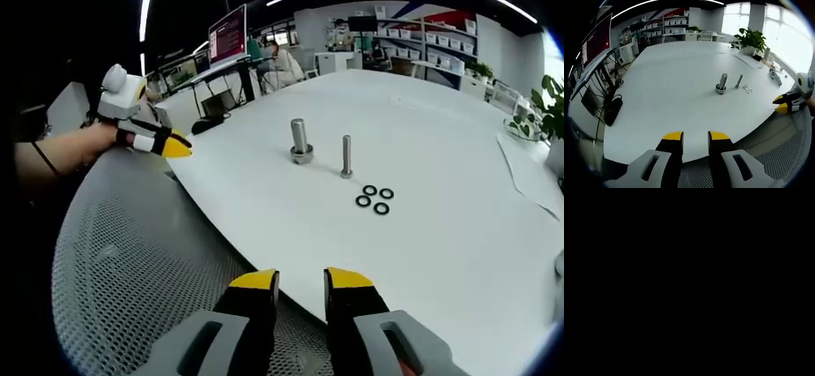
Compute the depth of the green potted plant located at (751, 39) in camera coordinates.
~0.589 m
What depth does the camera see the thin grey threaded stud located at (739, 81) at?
~0.268 m
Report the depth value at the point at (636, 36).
~2.260 m
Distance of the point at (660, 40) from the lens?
~3.543 m
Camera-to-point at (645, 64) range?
~0.422 m
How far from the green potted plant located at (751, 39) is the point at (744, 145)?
~1.002 m
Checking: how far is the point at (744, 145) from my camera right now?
~0.152 m
